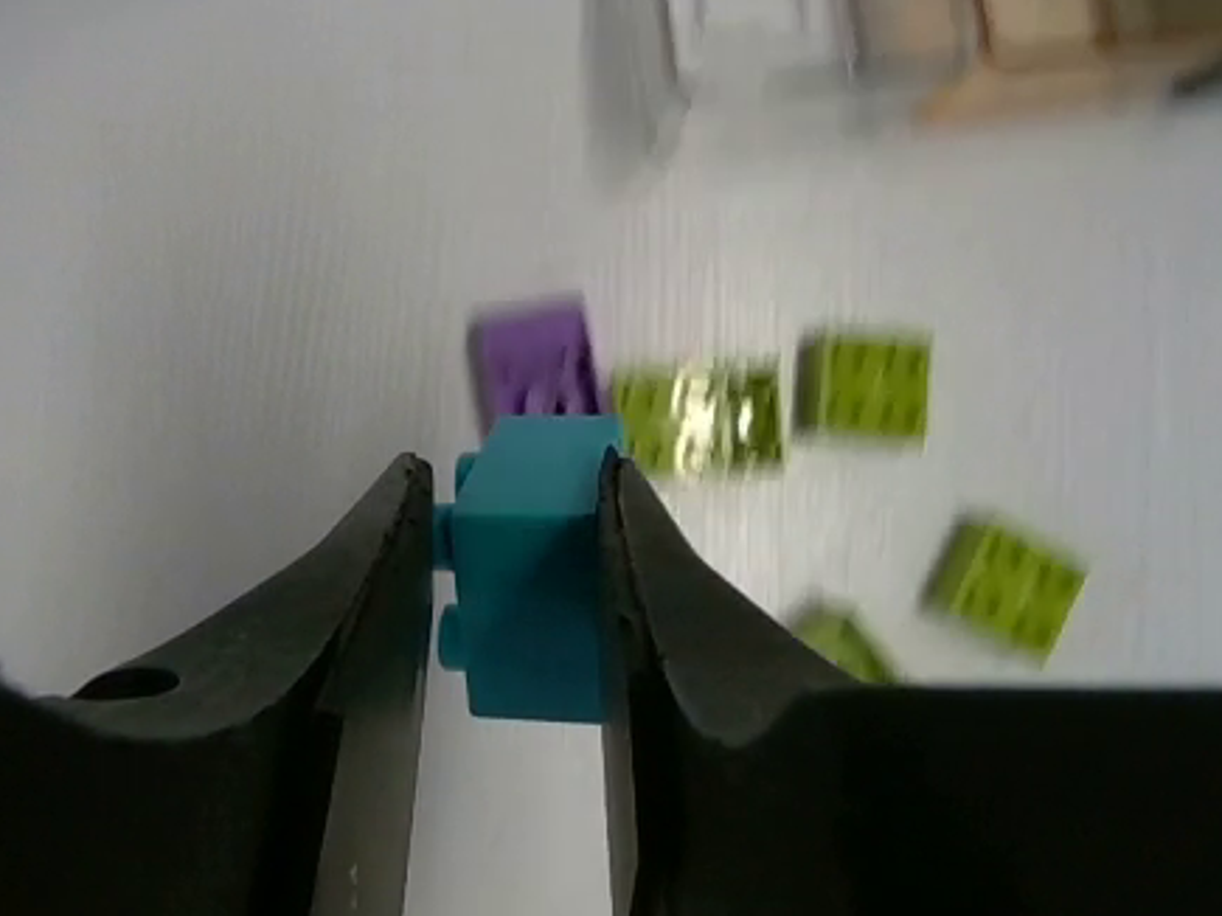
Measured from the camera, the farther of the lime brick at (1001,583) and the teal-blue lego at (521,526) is the lime brick.
